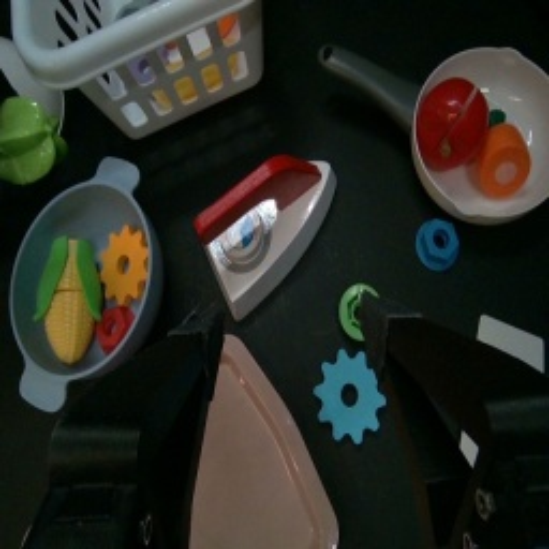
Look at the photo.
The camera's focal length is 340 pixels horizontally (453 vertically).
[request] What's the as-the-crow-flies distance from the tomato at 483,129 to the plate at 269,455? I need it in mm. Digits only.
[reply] 251
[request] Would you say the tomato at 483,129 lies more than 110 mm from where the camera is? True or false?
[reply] True
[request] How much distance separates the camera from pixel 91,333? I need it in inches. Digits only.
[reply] 10.9
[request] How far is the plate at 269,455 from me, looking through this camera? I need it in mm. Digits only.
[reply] 261
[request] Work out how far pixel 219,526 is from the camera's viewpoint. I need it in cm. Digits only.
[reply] 25.4
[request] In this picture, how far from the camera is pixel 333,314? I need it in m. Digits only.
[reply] 0.283
